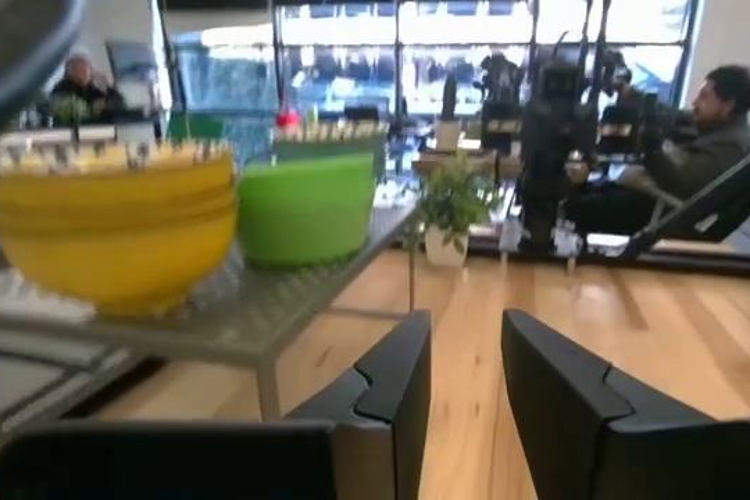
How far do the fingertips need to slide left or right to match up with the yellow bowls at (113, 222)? 151 mm to the left.
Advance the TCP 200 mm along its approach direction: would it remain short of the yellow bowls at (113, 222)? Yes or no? No.
